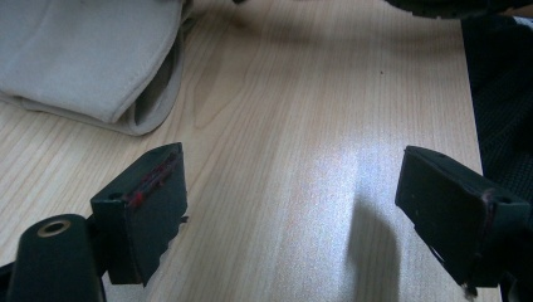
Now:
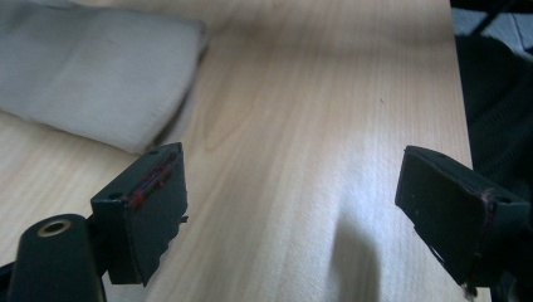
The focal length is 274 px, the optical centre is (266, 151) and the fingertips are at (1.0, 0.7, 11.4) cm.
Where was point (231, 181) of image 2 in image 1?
[223, 160]
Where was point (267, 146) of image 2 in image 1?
[260, 123]
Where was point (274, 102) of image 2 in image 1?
[267, 77]
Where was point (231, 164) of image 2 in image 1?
[223, 141]
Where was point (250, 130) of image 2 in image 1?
[242, 106]
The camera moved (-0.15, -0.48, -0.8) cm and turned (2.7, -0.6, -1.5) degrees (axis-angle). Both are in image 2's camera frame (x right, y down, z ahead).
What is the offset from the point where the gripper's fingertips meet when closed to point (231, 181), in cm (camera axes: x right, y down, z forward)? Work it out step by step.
Match in image 1: (223, 160)
Lens distortion: small
Corrected for the turn = (223, 160) rotated by (-2.7, 0.6, 1.5) degrees = (225, 172)
Shift in y = 172 − 181 = -9 px, too small to triangulate
Estimated depth ≈ 12.7 cm
Right of the camera = (x − centre x) × depth ÷ focal length = (231 − 266) × 12.7 ÷ 274 = -1.6 cm
Down from the camera = (y − centre y) × depth ÷ focal length = (181 − 151) × 12.7 ÷ 274 = 1.4 cm
From the fingertips = (right, down, depth) − fingertips = (-1.6, 1.4, 12.7) − (1.0, 0.7, 11.4) = (-2.6, 0.7, 1.3) cm
Would the fingertips close on that exact spot? maybe
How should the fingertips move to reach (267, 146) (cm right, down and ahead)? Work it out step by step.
Match in image 1: (260, 123)
Lens distortion: small
Corrected for the turn = (260, 123) rotated by (-2.7, 0.6, 1.5) degrees = (263, 136)
Shift in y = 136 − 146 = -10 px
Pixels from centre = 136 − 151 = -15 px
Depth = (focal length × move down − pixels from centre × move ahead) ÷ shift = (274 × (-0.48) − (-15) × (-0.8)) ÷ (-10) = (-131.52 − 12) ÷ (-10) = -143.52 ÷ (-10) = 14.4 cm
Right of the camera = (x − centre x) × depth ÷ focal length = (267 − 266) × 14.4 ÷ 274 = 0.1 cm
Down from the camera = (y − centre y) × depth ÷ focal length = (146 − 151) × 14.4 ÷ 274 = -0.3 cm
From the fingertips = (right, down, depth) − fingertips = (0.1, -0.3, 14.4) − (1.0, 0.7, 11.4) = (-0.9, -1.0, 3.0) cm
Would the fingertips close on that exact spot? no
